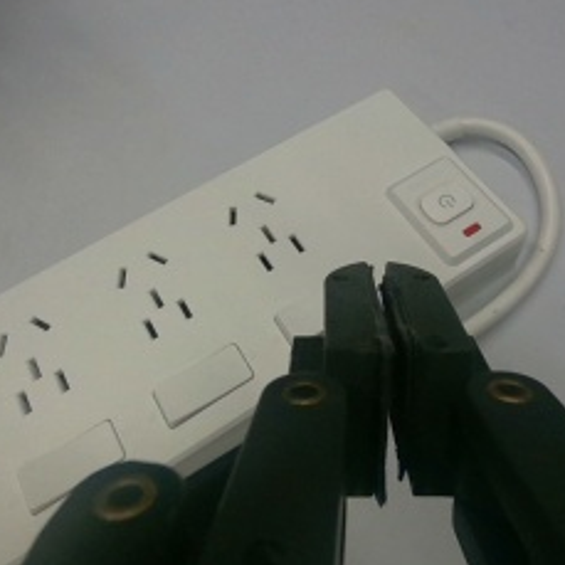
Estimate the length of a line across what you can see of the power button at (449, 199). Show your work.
Real size ≈ 1.6 cm
Opposite edges: (427, 213), (465, 191)
Size in pixels = sqrt((465 - 427)^2 + (213 - 191)^2) = 44 px
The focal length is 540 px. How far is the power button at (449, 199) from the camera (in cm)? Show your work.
Depth = focal length * real size / size in pixels = 540 * 1.6 / 44 = 19.6 cm
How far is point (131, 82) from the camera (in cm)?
26.5
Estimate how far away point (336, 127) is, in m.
0.211
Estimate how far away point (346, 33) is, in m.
0.272
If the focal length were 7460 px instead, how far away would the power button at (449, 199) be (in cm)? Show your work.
Depth = focal length * real size / size in pixels = 7460 * 1.6 / 44 = 271.3 cm
